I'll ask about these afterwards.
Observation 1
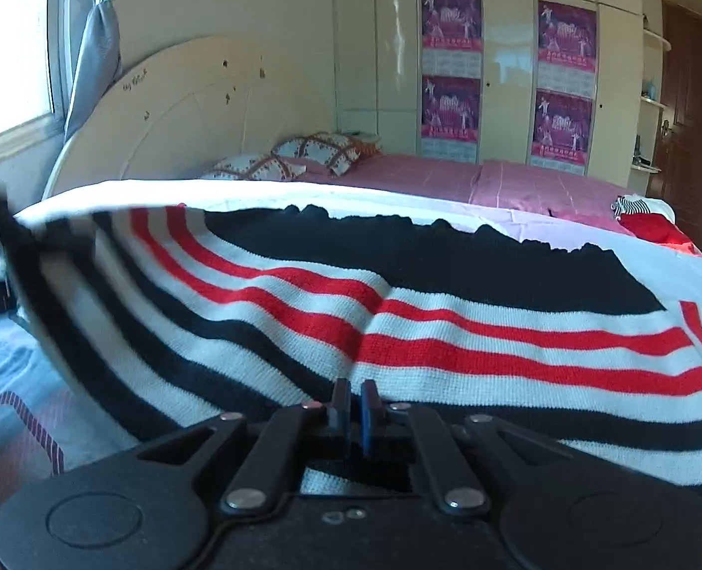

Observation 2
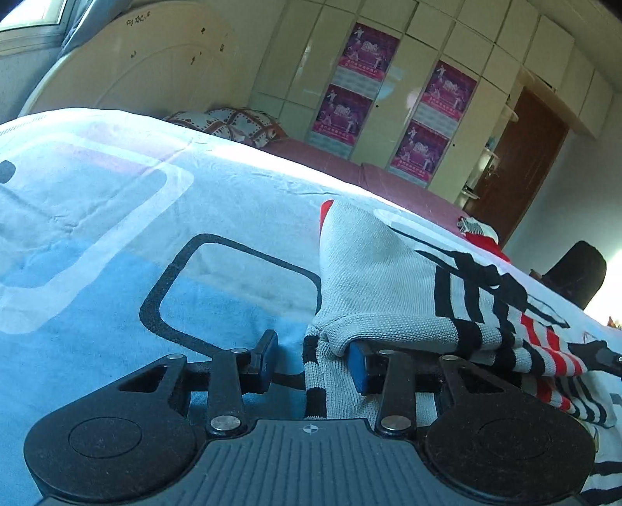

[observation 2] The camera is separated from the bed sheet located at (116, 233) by seventeen centimetres.
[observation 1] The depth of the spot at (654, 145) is two hundred nine centimetres.
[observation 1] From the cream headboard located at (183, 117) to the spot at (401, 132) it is one hundred sixty-six centimetres.
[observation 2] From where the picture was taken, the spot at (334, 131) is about two hundred thirty-seven centimetres away.
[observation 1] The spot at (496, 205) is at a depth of one hundred twelve centimetres.
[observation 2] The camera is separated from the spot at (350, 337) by twelve centimetres.
